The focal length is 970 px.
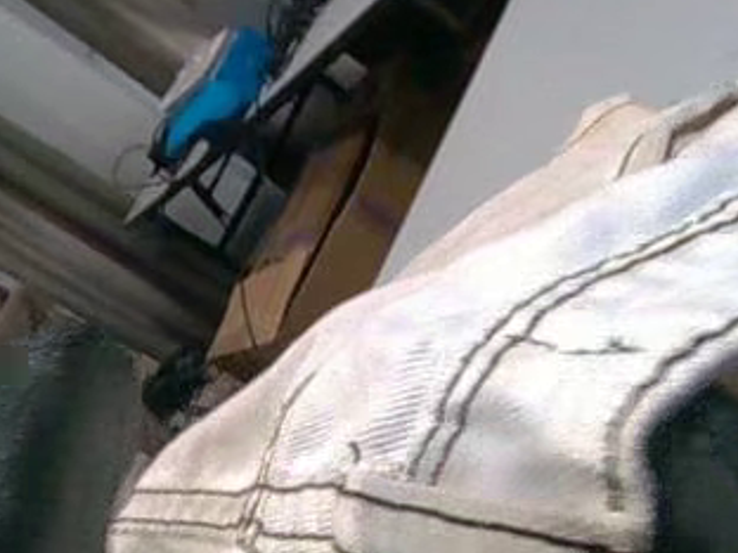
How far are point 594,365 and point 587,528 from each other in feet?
0.06

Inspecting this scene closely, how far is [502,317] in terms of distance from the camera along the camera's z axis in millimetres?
110

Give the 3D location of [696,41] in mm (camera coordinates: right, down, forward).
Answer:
(144, -105, 452)

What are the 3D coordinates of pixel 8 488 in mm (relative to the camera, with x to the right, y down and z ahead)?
(-26, 15, 66)

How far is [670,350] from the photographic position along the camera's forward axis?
0.09 meters

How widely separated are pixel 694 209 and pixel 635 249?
1.3cm

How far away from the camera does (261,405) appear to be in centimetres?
21.4

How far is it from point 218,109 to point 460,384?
1343mm

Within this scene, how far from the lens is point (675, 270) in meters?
0.10

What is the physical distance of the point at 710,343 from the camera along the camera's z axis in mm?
85

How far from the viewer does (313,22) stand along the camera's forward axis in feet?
4.45

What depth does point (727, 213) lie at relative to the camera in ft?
0.40

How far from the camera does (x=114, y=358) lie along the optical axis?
9.3 cm

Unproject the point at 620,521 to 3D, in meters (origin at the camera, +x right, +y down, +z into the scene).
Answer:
(0.019, 0.018, 0.074)

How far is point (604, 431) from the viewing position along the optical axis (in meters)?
0.08
